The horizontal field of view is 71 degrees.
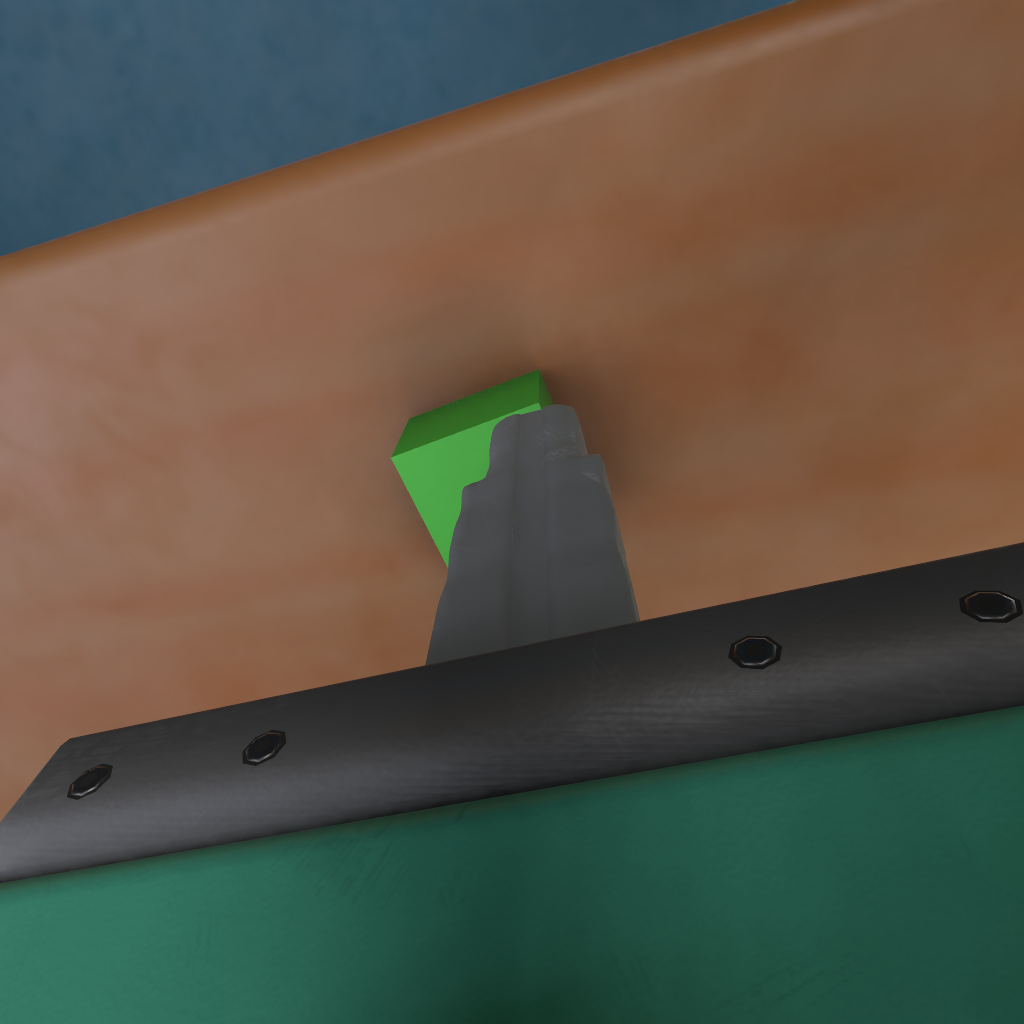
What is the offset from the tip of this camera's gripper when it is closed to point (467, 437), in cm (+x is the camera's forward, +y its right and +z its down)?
(2.7, -2.1, -0.7)

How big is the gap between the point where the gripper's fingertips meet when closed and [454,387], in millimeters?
68

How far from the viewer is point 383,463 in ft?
0.836

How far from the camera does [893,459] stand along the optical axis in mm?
247

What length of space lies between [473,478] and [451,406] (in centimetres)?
3.3

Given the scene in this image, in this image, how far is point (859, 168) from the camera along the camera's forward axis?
206 millimetres

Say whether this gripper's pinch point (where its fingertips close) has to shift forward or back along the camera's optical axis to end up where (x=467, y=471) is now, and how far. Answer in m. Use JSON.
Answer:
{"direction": "forward", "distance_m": 0.033}

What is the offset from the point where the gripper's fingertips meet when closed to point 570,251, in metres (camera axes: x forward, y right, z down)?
(0.034, 0.010, -0.065)

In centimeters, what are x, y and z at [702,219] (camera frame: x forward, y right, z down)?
(21.3, 5.7, -8.8)

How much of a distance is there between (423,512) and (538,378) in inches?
2.21

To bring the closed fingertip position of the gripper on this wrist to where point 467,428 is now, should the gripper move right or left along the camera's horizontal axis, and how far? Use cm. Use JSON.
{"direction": "left", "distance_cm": 2.1}

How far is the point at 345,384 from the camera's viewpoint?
0.793 ft

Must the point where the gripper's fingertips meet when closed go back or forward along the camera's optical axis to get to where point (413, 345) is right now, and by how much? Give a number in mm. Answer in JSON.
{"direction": "forward", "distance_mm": 50}

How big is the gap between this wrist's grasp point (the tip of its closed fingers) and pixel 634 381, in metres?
0.068

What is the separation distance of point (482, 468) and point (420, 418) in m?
0.037

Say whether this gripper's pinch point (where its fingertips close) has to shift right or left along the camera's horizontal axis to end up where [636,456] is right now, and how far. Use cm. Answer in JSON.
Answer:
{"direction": "right", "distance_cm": 3.5}

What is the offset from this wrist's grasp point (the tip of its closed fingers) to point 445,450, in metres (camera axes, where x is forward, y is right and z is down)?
(0.030, -0.028, -0.003)

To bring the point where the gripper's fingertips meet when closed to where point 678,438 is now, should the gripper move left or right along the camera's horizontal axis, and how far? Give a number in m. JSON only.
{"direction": "right", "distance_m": 0.049}

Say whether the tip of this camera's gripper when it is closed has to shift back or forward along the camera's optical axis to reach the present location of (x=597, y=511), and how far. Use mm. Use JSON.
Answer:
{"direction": "back", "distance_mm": 63}

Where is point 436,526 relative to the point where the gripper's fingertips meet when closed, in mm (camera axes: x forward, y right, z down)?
(42, -32, 20)
